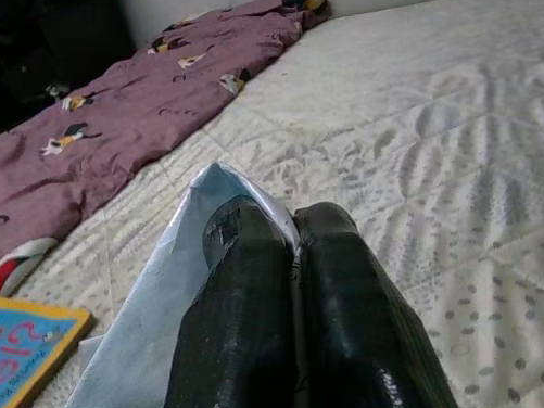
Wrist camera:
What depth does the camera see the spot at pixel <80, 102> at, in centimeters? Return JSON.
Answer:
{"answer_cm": 112.1}
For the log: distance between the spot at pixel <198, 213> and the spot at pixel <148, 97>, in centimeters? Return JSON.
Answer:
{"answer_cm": 92.6}
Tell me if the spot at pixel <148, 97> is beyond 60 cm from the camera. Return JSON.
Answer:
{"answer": true}
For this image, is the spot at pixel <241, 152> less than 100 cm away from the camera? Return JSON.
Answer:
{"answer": true}
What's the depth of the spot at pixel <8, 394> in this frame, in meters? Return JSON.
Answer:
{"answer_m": 0.327}
